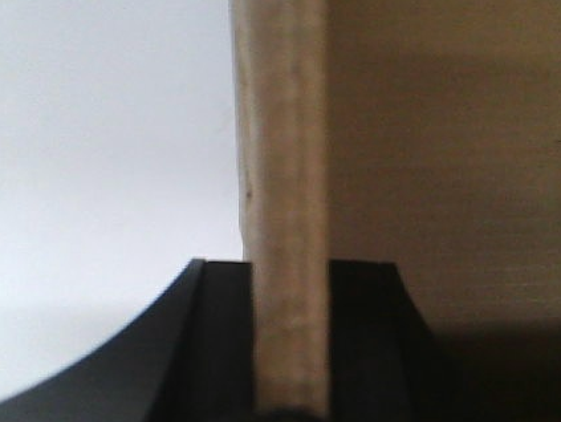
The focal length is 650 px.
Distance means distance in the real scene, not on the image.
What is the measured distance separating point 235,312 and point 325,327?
2.1 centimetres

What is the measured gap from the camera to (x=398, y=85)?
1.003 feet

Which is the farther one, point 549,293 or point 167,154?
point 167,154

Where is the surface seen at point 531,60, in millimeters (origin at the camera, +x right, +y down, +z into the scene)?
(120, -72, 310)

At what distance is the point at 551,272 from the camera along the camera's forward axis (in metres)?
0.311

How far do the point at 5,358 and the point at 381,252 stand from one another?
213 millimetres

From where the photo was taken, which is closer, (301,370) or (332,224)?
(301,370)

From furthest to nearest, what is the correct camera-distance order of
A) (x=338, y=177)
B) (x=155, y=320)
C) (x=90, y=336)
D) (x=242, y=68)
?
(x=90, y=336)
(x=338, y=177)
(x=155, y=320)
(x=242, y=68)

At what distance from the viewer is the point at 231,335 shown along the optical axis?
0.301 feet

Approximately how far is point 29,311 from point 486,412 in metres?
0.333

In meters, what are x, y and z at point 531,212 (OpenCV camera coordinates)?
(0.118, 0.001, 0.310)

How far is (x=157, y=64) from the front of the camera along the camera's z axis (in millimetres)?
386

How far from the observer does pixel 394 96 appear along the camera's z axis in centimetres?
30.6

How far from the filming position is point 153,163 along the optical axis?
0.383 metres

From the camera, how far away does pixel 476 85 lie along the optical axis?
12.13 inches

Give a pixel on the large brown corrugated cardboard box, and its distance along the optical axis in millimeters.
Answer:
(281, 70), 69 millimeters

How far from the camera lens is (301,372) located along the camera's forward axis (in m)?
0.079
